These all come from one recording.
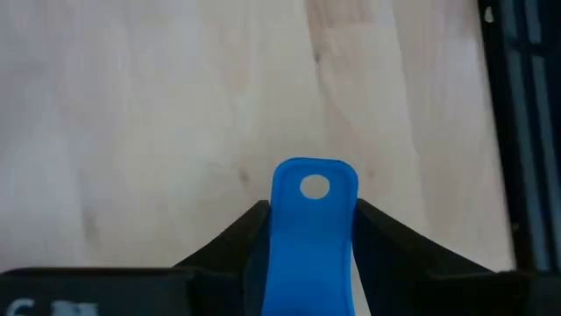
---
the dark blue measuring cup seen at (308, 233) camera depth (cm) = 9.8
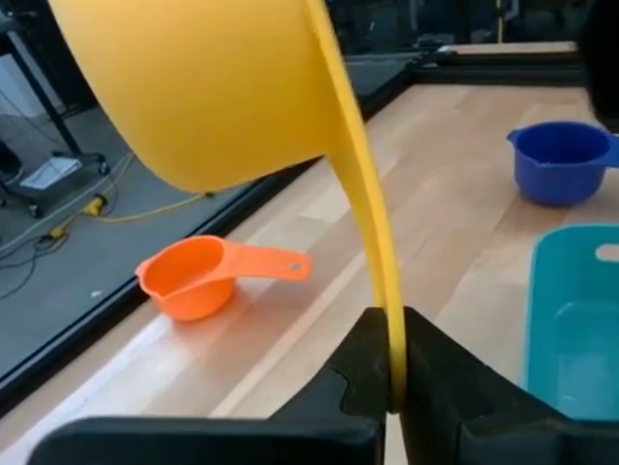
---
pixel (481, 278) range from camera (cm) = 33.0
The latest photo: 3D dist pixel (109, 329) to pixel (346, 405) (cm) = 38.0
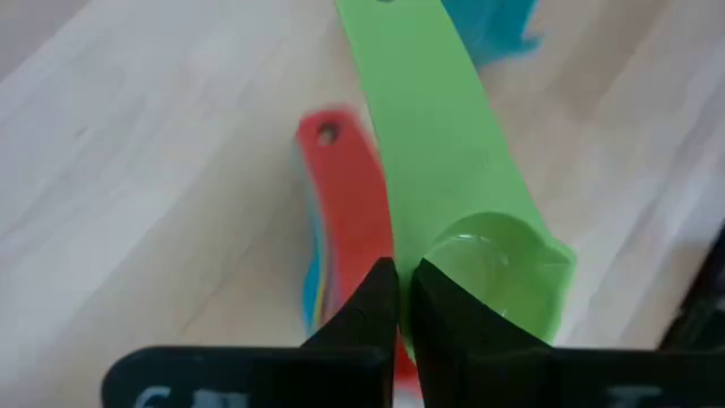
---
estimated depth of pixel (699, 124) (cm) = 33.6
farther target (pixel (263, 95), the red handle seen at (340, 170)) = pixel (263, 95)
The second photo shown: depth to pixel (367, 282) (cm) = 35.9
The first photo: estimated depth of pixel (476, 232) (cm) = 16.2
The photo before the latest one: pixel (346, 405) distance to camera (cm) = 6.0
